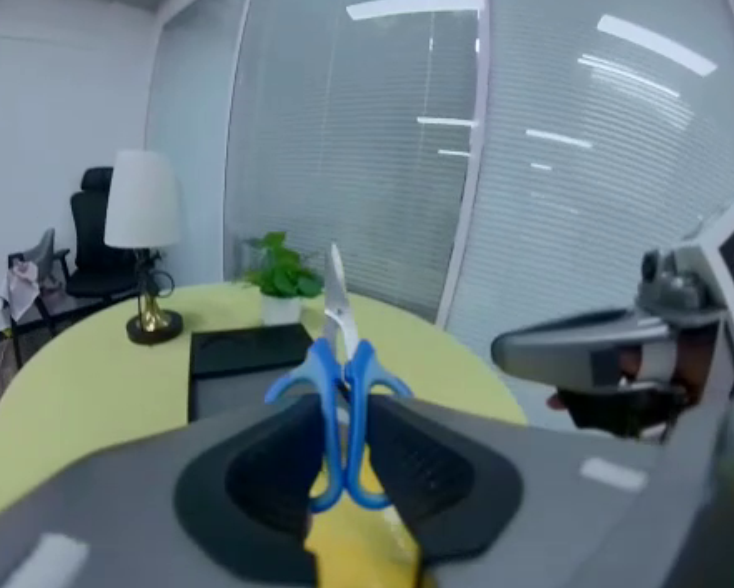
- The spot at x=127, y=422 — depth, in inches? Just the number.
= 9.9
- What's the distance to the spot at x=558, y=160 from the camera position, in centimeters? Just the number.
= 60.7
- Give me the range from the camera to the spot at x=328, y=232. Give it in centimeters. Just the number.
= 93.7
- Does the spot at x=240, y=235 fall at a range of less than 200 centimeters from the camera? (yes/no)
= yes
